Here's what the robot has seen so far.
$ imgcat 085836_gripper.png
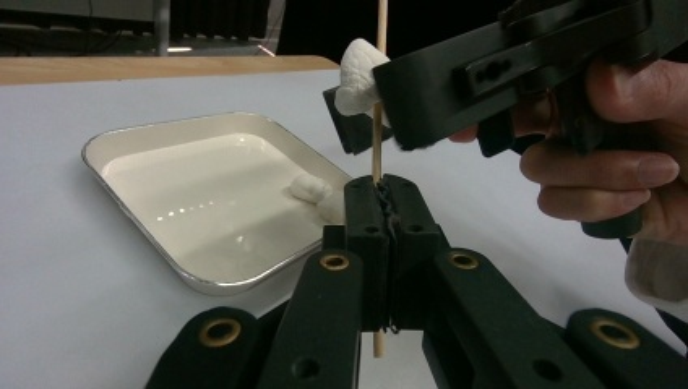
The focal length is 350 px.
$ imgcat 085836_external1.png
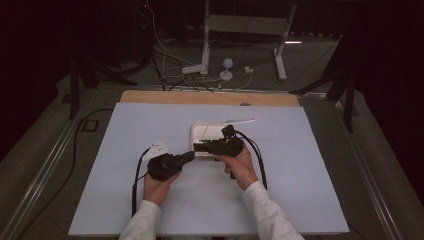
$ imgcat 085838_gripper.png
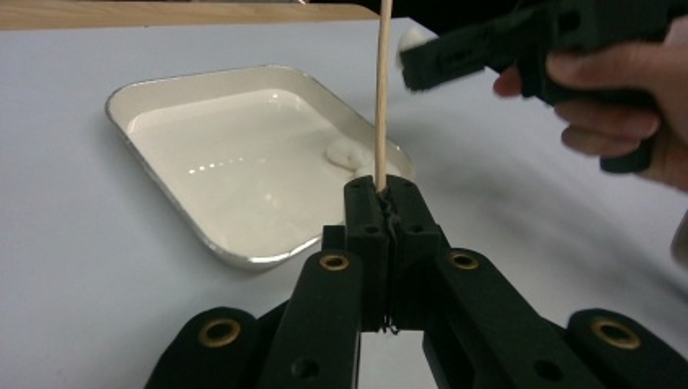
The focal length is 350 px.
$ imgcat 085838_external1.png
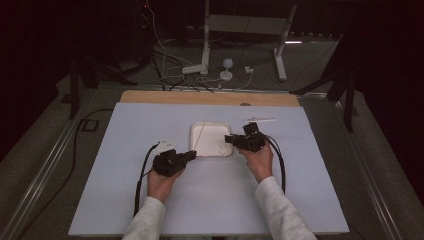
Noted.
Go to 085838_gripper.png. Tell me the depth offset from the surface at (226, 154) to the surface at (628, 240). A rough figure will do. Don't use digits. Three inches
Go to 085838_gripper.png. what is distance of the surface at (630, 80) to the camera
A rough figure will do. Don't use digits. Seven inches
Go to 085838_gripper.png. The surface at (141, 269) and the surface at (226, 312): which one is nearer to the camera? The surface at (226, 312)
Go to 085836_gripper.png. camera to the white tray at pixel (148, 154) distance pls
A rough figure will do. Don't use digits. Ten inches
